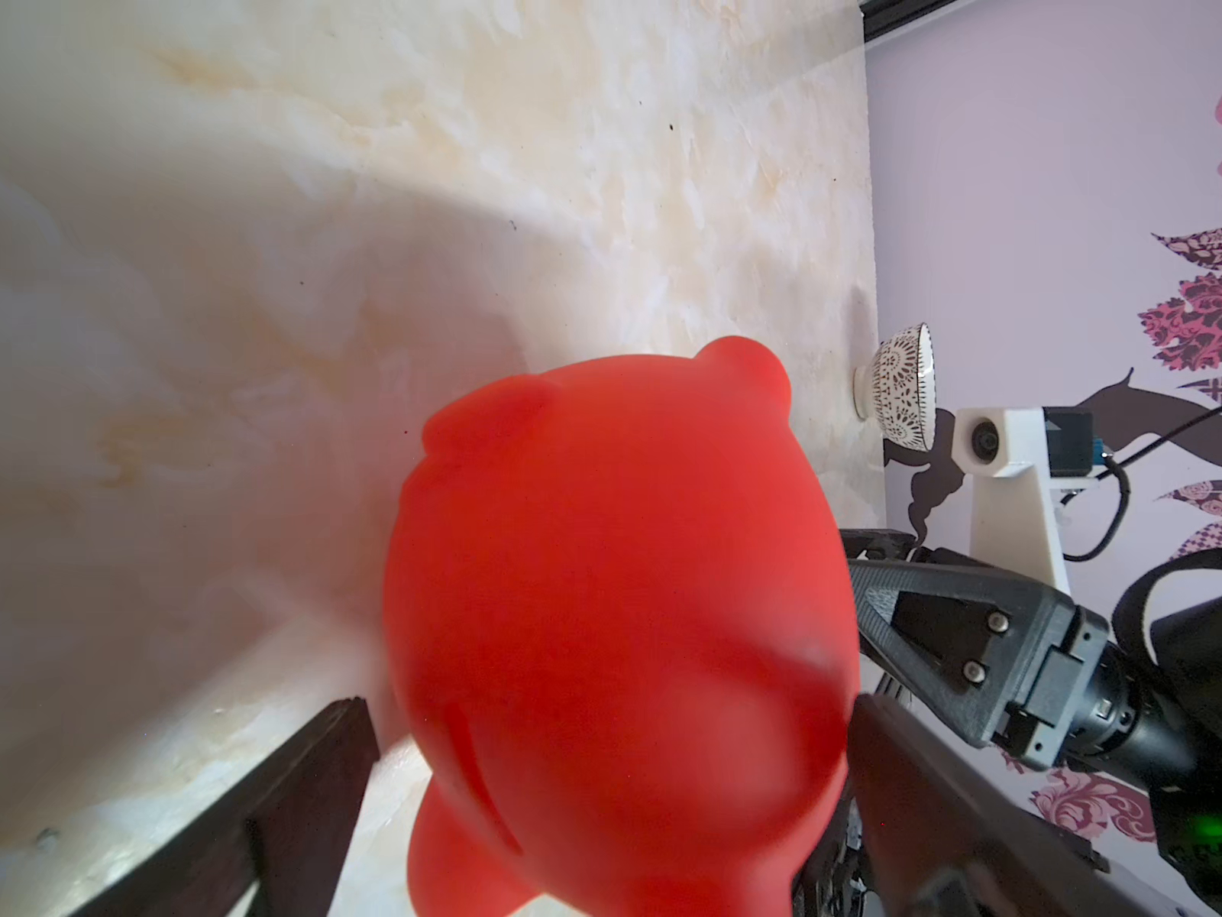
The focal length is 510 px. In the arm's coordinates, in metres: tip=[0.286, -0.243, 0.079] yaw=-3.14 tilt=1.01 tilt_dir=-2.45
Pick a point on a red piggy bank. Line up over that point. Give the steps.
Red piggy bank: at (620, 595)
Spot straight below the gripper: (603, 730)
Gap right in the picture ≈ -0.010 m (measured parallel to the ground, though from here the point appears right of the landing spot)
Gap up in the picture ≈ 0.026 m
Picture right, in the arm's axes = (cos(yaw), sin(yaw)) = (cos(-3.14), sin(-3.14)) = (-1.000, -0.002)
Picture up, in the arm's axes = (-sin(yaw), cos(yaw)) = (0.002, -1.000)
Move = gap right × picture right + gap up × picture up = -0.010 × (-1.000, -0.002) + 0.026 × (0.002, -1.000) = (0.010, -0.026) m
New position = tip + move = (0.286, -0.243) + (0.010, -0.026) = (0.296, -0.269) m
Length of the move = √(0.010² + (-0.026)²) = 0.028 m
Lined up to begin with (within 0.02 m)? 0.028 ≥ 0.02, so no
